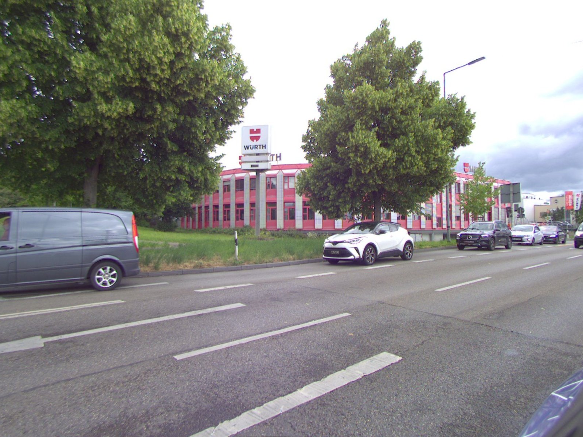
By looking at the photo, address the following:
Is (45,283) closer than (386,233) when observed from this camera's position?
Yes

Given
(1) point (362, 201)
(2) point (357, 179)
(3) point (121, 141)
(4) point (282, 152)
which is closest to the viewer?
(3) point (121, 141)

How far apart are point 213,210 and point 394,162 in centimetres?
4191

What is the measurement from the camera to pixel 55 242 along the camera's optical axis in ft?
24.2

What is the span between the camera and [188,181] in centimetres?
1273

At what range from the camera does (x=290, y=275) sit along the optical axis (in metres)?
9.70

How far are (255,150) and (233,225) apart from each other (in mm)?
17546

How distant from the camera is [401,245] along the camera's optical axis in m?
14.1

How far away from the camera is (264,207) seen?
134 ft

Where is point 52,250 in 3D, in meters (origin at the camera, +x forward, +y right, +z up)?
(7.35, -5.03, -0.65)

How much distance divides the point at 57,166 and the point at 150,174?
3.32 meters

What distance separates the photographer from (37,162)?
11.5 metres

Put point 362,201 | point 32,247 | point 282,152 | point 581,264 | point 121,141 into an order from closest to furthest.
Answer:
point 32,247 < point 121,141 < point 581,264 < point 362,201 < point 282,152

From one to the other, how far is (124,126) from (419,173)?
43.1ft

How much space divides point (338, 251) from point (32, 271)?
8.79 meters

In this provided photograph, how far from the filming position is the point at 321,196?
20521 millimetres

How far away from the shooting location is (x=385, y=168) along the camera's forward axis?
57.6 ft

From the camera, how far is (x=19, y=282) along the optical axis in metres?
7.09

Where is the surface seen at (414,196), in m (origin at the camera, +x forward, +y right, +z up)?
(20.57, 6.82, 1.17)

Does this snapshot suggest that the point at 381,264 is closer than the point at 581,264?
Yes

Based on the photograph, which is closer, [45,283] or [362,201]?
[45,283]

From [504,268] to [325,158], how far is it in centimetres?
1006

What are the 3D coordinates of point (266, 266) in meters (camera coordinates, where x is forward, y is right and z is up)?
(12.61, -0.88, -1.59)
